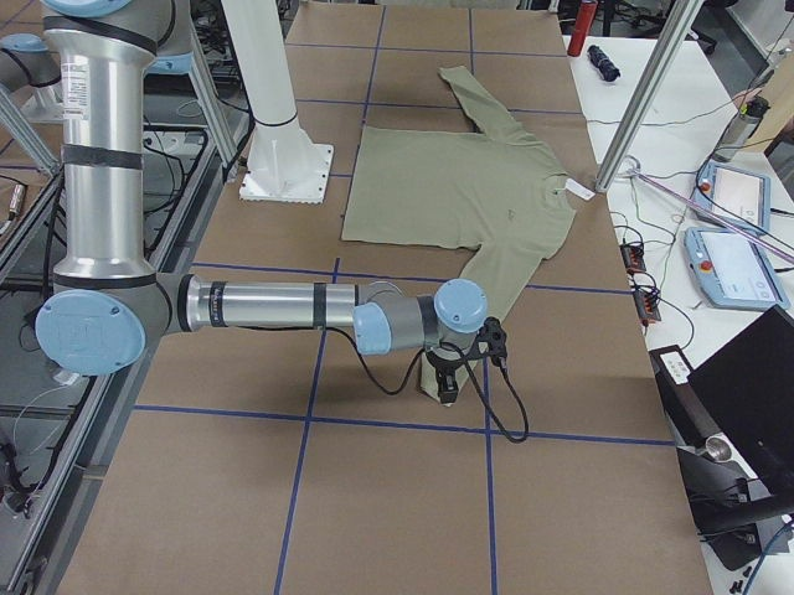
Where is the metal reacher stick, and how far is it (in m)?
(707, 211), 1.503 m
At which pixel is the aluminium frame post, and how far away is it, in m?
(680, 20), 1.020 m
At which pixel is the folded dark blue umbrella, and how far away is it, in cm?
(598, 58), 204.0 cm
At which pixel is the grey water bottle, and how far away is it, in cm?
(743, 125), 156.9 cm
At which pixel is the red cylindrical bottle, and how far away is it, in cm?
(584, 19), 197.8 cm
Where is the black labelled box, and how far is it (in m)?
(692, 427), 1.065 m
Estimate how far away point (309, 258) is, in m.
1.282
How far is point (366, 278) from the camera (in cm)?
124.6
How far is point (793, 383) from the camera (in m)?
0.776
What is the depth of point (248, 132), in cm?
134.0
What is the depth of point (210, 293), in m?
0.733
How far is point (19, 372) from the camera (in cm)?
184.7
